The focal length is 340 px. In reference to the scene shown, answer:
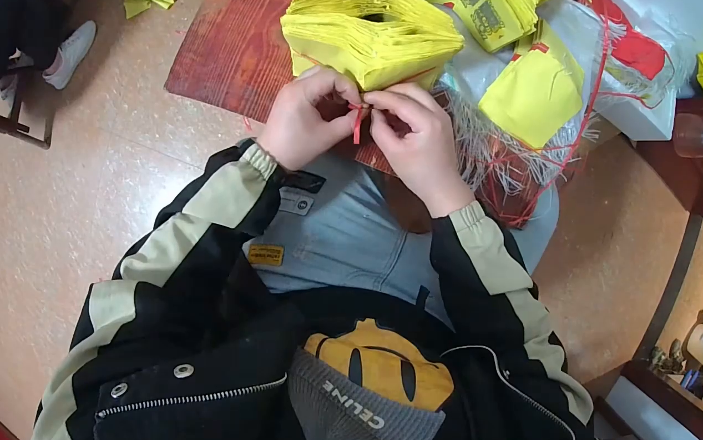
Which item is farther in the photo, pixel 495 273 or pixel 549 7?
pixel 549 7

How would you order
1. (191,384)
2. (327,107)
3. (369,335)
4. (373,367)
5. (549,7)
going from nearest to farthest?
(191,384)
(373,367)
(369,335)
(327,107)
(549,7)

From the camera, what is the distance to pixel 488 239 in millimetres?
352

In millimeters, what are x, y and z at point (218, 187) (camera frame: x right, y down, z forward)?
(-133, -32, 322)

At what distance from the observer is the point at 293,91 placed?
326 mm

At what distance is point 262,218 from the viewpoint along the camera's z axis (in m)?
0.350

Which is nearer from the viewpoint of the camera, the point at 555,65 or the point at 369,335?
the point at 369,335

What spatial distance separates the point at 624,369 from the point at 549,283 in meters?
0.732

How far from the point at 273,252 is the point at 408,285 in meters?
0.190

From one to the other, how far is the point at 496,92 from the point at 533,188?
16.7 cm

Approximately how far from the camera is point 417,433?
0.210 m

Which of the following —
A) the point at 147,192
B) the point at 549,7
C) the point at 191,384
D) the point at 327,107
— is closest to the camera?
the point at 191,384

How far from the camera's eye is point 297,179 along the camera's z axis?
0.461 m

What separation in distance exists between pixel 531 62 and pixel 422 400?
0.440 meters

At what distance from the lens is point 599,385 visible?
1.066 m

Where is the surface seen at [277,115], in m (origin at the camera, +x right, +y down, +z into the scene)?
(-0.079, -0.110, 0.345)

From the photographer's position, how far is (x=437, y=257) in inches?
15.46

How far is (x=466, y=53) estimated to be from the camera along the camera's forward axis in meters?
0.440

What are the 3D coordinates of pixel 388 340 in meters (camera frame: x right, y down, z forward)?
(0.036, 0.117, 0.313)

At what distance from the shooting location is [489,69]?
445 millimetres

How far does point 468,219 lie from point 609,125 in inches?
26.71

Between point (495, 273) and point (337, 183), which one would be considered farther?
point (337, 183)

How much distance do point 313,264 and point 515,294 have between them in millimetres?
259
